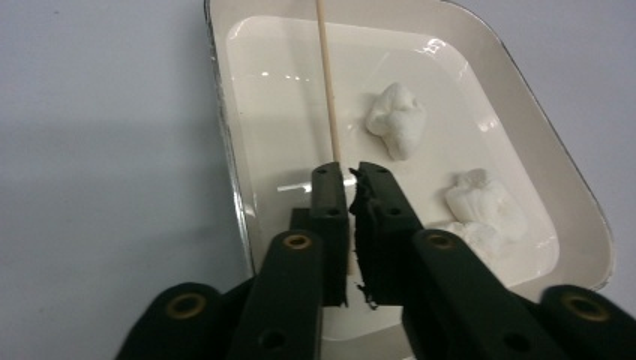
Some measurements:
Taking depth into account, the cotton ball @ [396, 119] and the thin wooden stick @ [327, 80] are 3.5 centimeters apart.
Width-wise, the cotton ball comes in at 2.6 centimeters.
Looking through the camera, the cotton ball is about 12.7 centimeters away.
